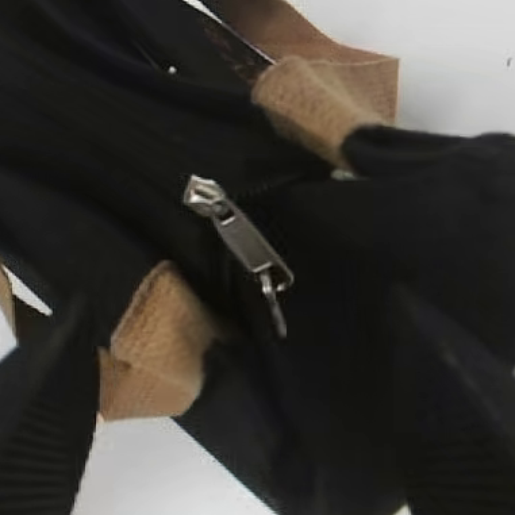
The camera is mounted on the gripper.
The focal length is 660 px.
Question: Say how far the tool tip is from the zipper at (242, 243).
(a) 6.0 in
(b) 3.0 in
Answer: b

